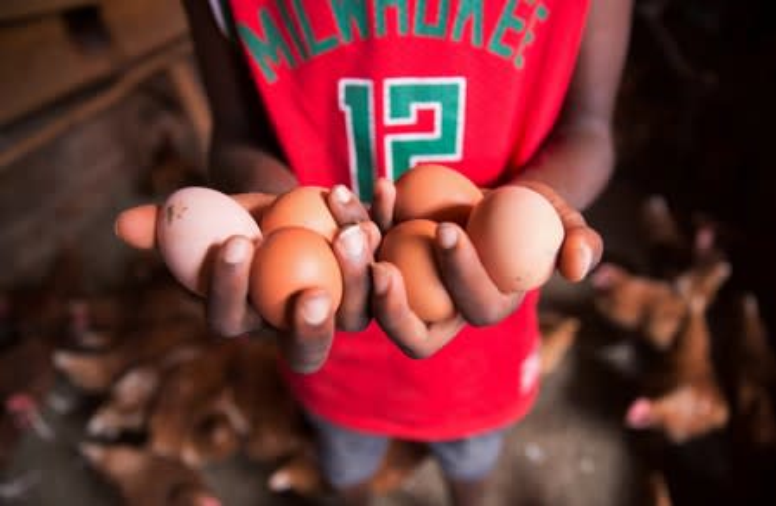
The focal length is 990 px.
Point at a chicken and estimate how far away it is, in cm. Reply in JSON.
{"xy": [123, 354], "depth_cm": 189.7}
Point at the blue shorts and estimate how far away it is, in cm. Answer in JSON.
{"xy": [370, 451], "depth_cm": 140.3}
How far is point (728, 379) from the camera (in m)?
1.77
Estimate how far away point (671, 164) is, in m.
2.39
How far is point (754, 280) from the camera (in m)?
1.98
